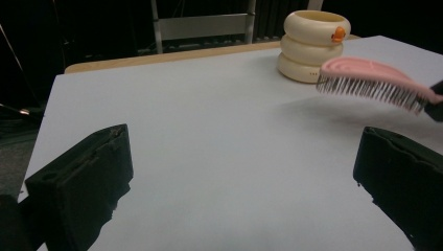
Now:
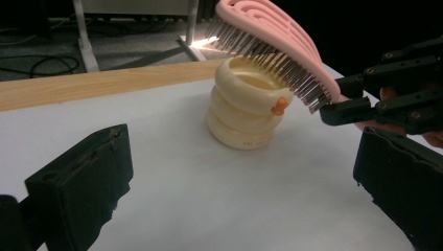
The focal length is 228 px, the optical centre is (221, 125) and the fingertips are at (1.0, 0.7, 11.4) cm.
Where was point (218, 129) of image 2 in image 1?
[287, 67]
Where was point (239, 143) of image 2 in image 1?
[306, 74]
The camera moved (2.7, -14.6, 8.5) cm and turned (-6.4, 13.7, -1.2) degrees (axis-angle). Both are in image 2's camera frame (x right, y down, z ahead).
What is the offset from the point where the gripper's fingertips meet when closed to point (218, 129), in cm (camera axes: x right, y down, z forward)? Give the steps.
In image 1: (287, 67)
Lens distortion: small
Corrected for the turn = (287, 67) rotated by (6.4, -13.7, 1.2) degrees = (233, 43)
Shift in y = 43 - 129 = -86 px
Pixels from centre = 43 - 125 = -82 px
Depth = (focal length * move down - pixels from centre * move ahead) / shift = (228 * (-14.6) - (-82) * 8.5) / (-86) = (-3328.8 - (-697)) / (-86) = -2631.8 / (-86) = 30.6 cm
Right of the camera = (x - centre x) * depth / focal length = (218 - 221) * 30.6 / 228 = -0.4 cm
Down from the camera = (y - centre y) * depth / focal length = (129 - 125) * 30.6 / 228 = 0.5 cm
From the fingertips = (right, down, depth) - fingertips = (-0.4, 0.5, 30.6) - (1.0, 0.7, 11.4) = (-1.4, -0.2, 19.2) cm
Between the fingers? no
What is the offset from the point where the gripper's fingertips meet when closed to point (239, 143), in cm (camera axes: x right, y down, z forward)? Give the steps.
In image 1: (306, 74)
Lens distortion: small
Corrected for the turn = (306, 74) rotated by (6.4, -13.7, 1.2) degrees = (251, 51)
Shift in y = 51 - 143 = -92 px
Pixels from centre = 51 - 125 = -74 px
Depth = (focal length * move down - pixels from centre * move ahead) / shift = (228 * (-14.6) - (-74) * 8.5) / (-92) = (-3328.8 - (-629)) / (-92) = -2699.8 / (-92) = 29.3 cm
Right of the camera = (x - centre x) * depth / focal length = (239 - 221) * 29.3 / 228 = 2.3 cm
Down from the camera = (y - centre y) * depth / focal length = (143 - 125) * 29.3 / 228 = 2.3 cm
From the fingertips = (right, down, depth) - fingertips = (2.3, 2.3, 29.3) - (1.0, 0.7, 11.4) = (1.3, 1.6, 17.9) cm
Between the fingers? no
